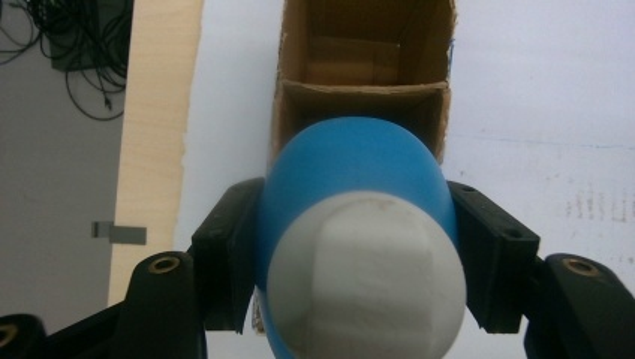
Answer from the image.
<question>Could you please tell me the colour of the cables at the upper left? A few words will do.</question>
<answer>They are black.</answer>
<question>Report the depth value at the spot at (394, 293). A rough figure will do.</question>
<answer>approximately 57 mm</answer>
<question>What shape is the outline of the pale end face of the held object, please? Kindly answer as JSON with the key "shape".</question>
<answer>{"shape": "round"}</answer>
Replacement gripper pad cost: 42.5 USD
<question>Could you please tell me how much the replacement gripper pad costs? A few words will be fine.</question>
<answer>It costs 42.5 USD.</answer>
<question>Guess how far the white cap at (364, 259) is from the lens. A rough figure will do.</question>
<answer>approximately 59 mm</answer>
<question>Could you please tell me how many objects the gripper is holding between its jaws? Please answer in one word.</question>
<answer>One</answer>
